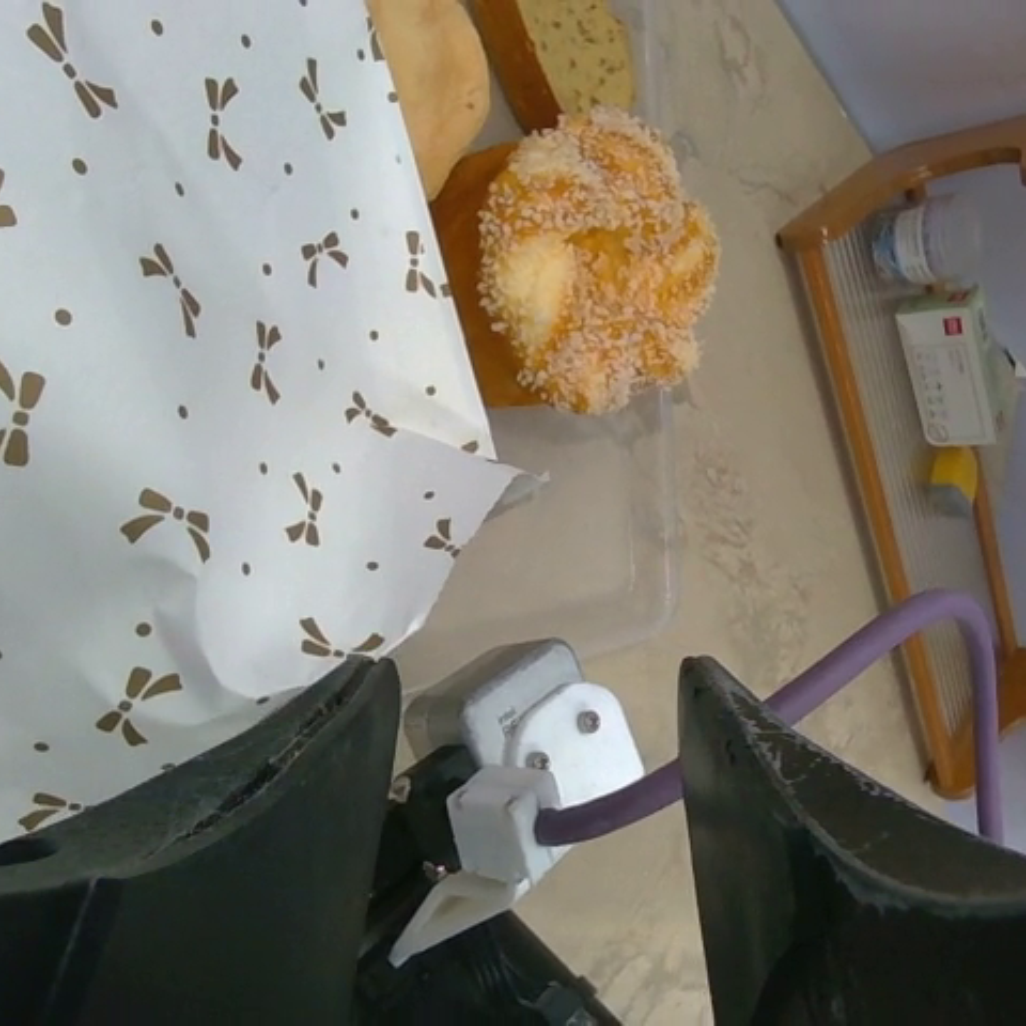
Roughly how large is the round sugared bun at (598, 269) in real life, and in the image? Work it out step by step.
True span: about 10.8 cm
Endpoints: (534, 136), (656, 386)
Apparent span = sqrt((656 - 534)^2 + (386 - 136)^2) = 278 px
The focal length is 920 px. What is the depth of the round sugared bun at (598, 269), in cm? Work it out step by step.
Distance = focal length * true span / apparent span = 920 * 10.8 / 278 = 35.7 cm
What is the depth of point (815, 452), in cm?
63.0
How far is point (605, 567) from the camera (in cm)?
48.0
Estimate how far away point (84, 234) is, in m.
0.153
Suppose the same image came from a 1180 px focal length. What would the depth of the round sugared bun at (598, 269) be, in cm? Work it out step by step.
Distance = focal length * true span / apparent span = 1180 * 10.8 / 278 = 45.8 cm
